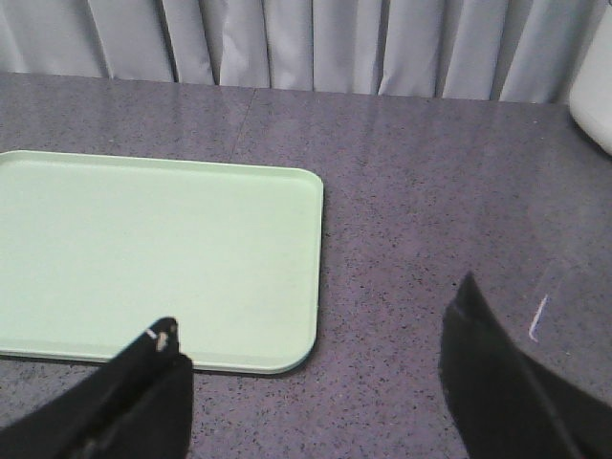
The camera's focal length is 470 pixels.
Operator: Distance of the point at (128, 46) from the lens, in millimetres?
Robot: 718
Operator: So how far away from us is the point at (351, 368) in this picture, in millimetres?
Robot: 339
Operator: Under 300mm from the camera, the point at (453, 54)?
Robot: No.
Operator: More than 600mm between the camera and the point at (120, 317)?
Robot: No.
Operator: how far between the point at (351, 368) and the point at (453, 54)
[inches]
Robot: 20.0
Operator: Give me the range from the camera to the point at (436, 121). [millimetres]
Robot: 651
